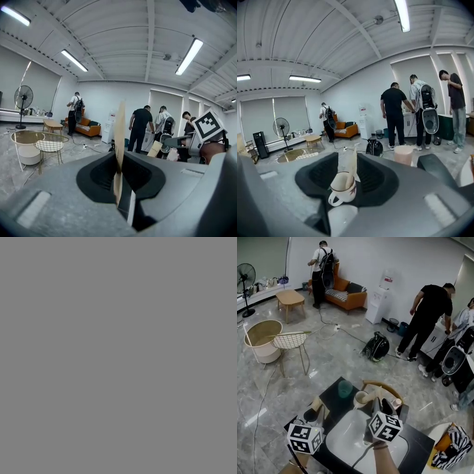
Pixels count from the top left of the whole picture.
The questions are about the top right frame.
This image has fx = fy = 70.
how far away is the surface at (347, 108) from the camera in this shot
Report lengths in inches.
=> 132.4
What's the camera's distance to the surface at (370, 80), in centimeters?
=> 258.0
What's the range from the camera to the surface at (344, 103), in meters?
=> 3.416
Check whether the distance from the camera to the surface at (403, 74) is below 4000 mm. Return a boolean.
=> true
